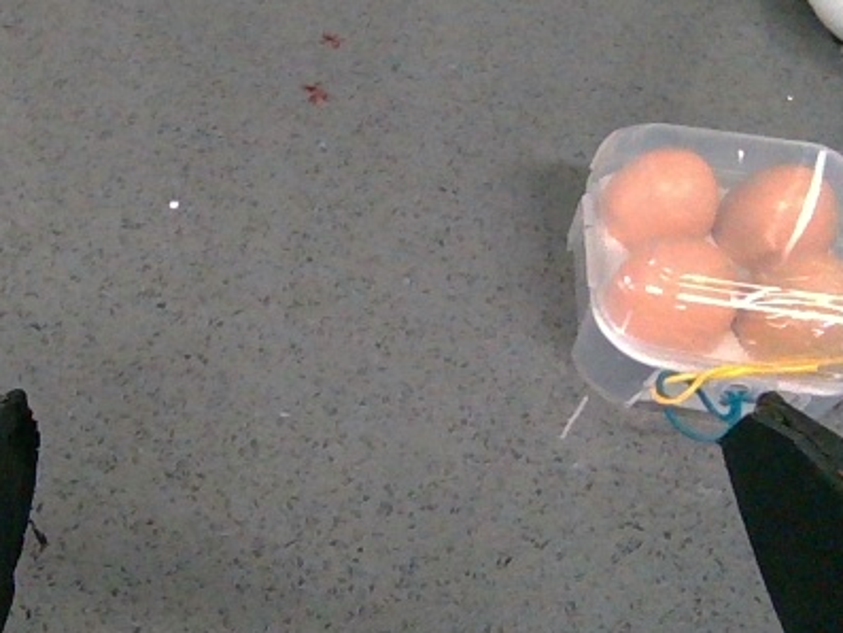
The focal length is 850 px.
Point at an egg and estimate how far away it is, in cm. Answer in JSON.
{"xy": [667, 192], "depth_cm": 30.9}
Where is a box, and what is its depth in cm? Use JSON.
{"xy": [733, 260], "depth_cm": 29.2}
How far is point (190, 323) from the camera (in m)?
0.325
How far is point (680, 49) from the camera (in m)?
0.474
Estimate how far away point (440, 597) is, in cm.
26.0
